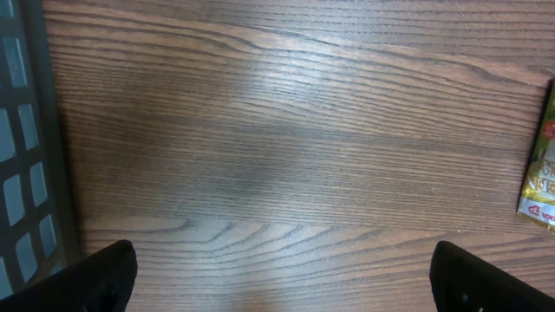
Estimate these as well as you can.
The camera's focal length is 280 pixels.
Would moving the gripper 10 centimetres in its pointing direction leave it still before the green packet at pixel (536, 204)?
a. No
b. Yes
b. Yes
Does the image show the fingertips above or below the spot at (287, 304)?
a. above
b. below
a. above
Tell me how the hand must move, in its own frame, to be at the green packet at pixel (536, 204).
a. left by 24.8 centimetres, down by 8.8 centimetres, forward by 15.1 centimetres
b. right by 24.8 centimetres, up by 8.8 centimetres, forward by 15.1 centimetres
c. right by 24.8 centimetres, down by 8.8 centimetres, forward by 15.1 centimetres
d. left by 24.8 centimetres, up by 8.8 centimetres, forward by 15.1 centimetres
c. right by 24.8 centimetres, down by 8.8 centimetres, forward by 15.1 centimetres
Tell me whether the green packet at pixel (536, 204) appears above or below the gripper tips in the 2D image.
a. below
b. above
b. above
